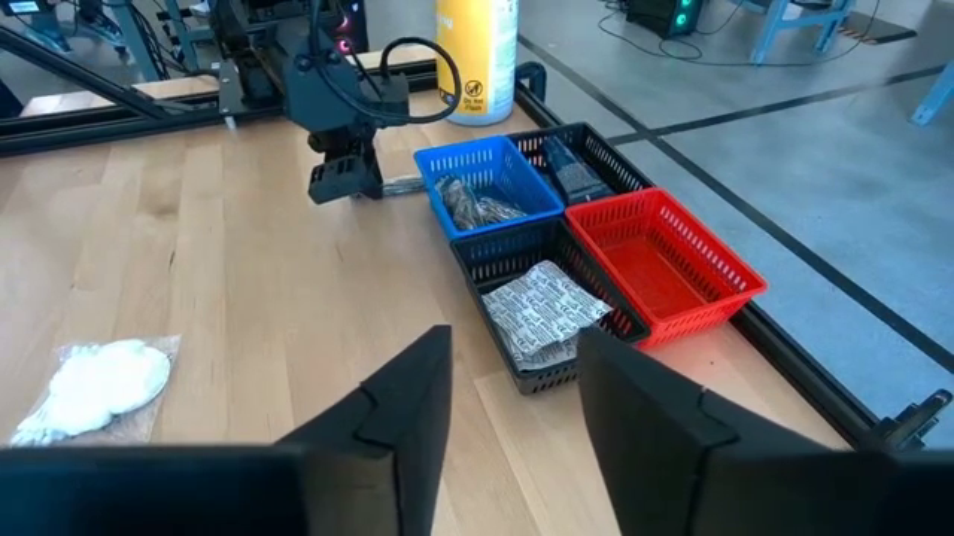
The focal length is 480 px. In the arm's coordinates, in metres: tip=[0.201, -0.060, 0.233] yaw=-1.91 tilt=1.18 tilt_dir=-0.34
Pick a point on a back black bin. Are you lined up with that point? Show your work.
Back black bin: at (498, 255)
Where the gripper would land if lowered vertically: below the image
Error right in the image ~ 0.010 m
Error up in the image ~ 0.277 m
Image right, in the arm's axes = (cos(yaw), sin(yaw)) = (cos(-1.91), sin(-1.91)) = (-0.333, -0.943)
Image up, in the arm's axes = (-sin(yaw), cos(yaw)) = (0.943, -0.333)
Move = error right * image right + error up * image up = 0.010 * (-0.333, -0.943) + 0.277 * (0.943, -0.333) = (0.258, -0.102) m
New position = tip + move = (0.201, -0.060) + (0.258, -0.102) = (0.459, -0.162) m
Distance to move = sqrt(0.258**2 + (-0.102)**2) = 0.277 m
Lined up (within 0.02 m)? 0.277 >= 0.02, so no
